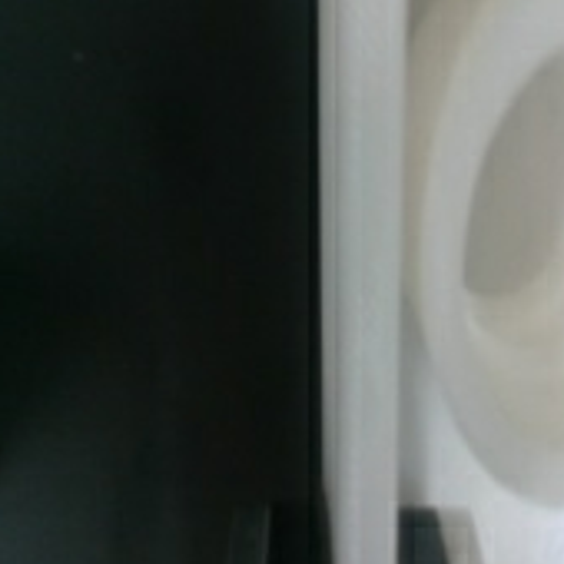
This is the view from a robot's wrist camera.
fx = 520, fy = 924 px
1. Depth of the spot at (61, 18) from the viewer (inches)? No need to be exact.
Approx. 4 inches.
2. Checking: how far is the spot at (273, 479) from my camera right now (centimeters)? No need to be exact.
Approx. 10 centimeters.
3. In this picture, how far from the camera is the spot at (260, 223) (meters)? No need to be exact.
Approx. 0.10 meters.
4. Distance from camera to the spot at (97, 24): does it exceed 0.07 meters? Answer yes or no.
Yes.
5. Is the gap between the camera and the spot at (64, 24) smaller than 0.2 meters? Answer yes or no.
Yes.
